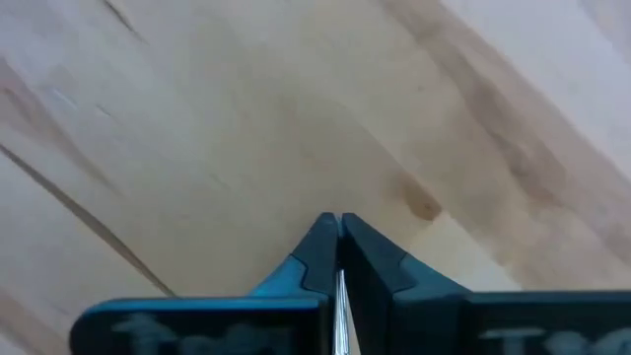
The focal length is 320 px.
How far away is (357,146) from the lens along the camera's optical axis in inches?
4.32

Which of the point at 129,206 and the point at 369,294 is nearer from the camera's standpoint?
the point at 369,294

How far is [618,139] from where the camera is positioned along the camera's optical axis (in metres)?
0.119

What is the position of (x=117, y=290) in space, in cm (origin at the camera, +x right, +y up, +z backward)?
(-6.4, -3.8, -10.4)

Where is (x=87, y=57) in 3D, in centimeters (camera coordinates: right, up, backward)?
(-7.1, 3.7, -9.9)

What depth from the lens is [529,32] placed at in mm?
114

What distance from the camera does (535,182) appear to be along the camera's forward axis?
0.117 metres

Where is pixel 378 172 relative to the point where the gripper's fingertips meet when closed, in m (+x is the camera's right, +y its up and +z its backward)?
(0.012, 0.019, -0.002)

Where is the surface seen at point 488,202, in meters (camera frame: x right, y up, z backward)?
(0.063, -0.010, -0.116)

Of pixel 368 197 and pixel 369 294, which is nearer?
pixel 369 294

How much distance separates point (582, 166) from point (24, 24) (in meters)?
0.195

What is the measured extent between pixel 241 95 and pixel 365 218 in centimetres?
5.9

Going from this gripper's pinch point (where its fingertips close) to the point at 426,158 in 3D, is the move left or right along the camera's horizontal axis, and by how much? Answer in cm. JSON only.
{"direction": "right", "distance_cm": 2.9}

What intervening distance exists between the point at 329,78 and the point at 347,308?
0.079 meters

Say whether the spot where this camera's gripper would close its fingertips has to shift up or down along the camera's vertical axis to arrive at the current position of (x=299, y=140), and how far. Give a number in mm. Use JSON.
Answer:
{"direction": "up", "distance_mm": 30}

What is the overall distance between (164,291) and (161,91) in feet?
0.215

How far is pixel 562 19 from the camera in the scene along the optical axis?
11.4cm

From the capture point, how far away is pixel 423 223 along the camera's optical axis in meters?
0.114

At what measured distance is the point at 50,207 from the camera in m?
0.101

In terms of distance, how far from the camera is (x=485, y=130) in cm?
11.4

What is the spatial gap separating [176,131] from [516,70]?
0.392 ft

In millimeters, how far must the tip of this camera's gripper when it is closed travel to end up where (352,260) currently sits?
22

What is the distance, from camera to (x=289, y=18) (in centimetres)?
10.5

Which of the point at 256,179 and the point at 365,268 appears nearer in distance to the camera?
the point at 365,268
